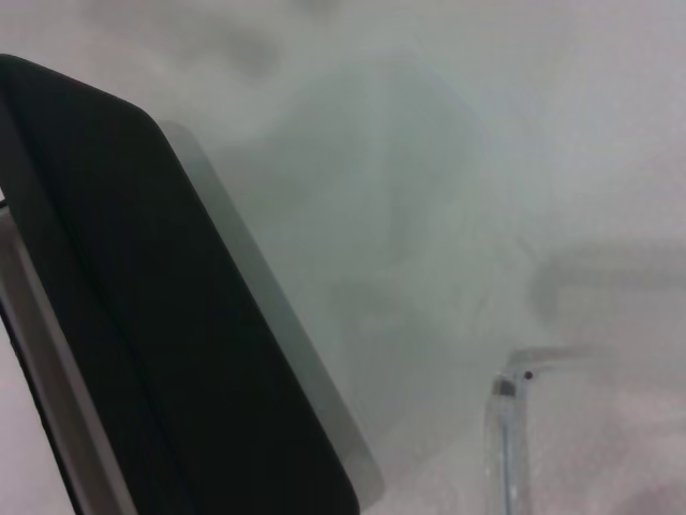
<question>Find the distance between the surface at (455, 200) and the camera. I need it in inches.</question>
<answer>9 in</answer>
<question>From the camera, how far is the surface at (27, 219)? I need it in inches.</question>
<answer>7 in</answer>
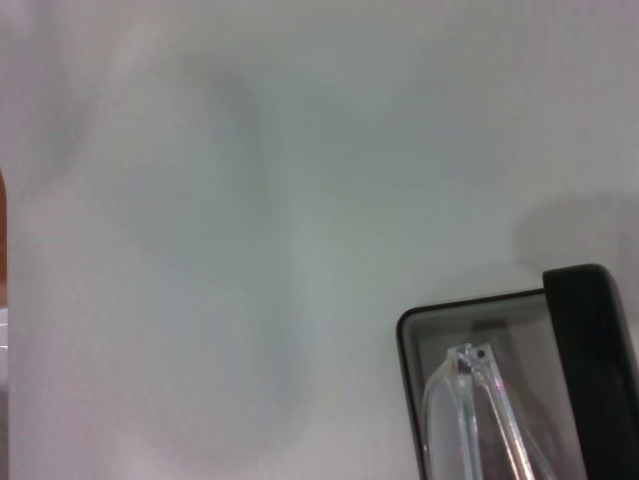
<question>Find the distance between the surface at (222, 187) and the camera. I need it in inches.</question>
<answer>10 in</answer>
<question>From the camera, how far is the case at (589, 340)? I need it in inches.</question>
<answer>6 in</answer>
